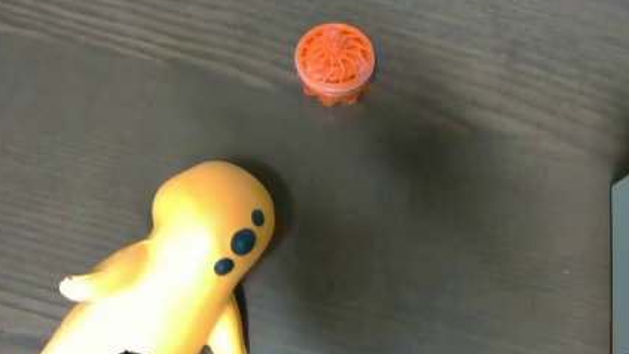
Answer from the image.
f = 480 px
distance camera the spot at pixel (226, 186)

about 9.9 inches

distance camera the spot at pixel (61, 52)

about 14.0 inches

how far away is the spot at pixel (194, 310) from the camera in this shot

about 9.4 inches

The spot at pixel (542, 73) closer than the spot at pixel (21, 342)? Write 1 for yes and 0 for no.

0

How far is the spot at pixel (512, 255) from me, looking through this camera?

about 11.4 inches

Is the spot at pixel (183, 91) less than 6 inches from the camera? Write 1 for yes and 0 for no.

0

